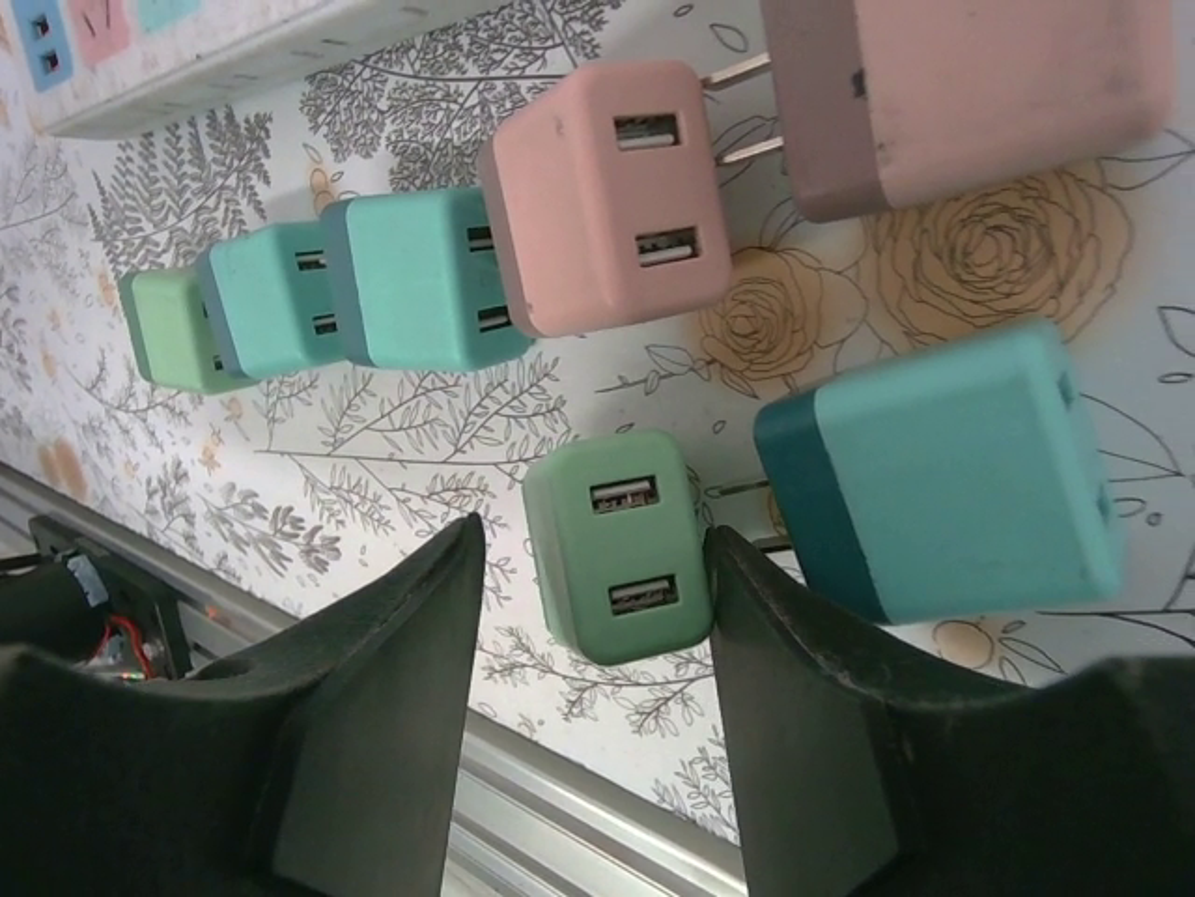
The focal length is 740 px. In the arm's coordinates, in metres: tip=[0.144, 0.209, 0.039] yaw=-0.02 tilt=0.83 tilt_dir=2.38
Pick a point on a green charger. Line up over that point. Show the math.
Green charger: at (617, 546)
Spot straight below the gripper: (592, 539)
Offset right in the image ~ 0.014 m
Offset up in the image ~ 0.007 m
Image right, in the arm's axes = (cos(yaw), sin(yaw)) = (cos(-0.02), sin(-0.02)) = (1.000, -0.020)
Image up, in the arm's axes = (-sin(yaw), cos(yaw)) = (0.020, 1.000)
Move = offset right * image right + offset up * image up = 0.014 * (1.000, -0.020) + 0.007 * (0.020, 1.000) = (0.014, 0.007) m
Target = tip + move = (0.144, 0.209) + (0.014, 0.007) = (0.158, 0.216) m
Distance to move = sqrt(0.014**2 + 0.007**2) = 0.016 m
Lined up to begin with (within 0.02 m)? 0.016 < 0.02, so yes
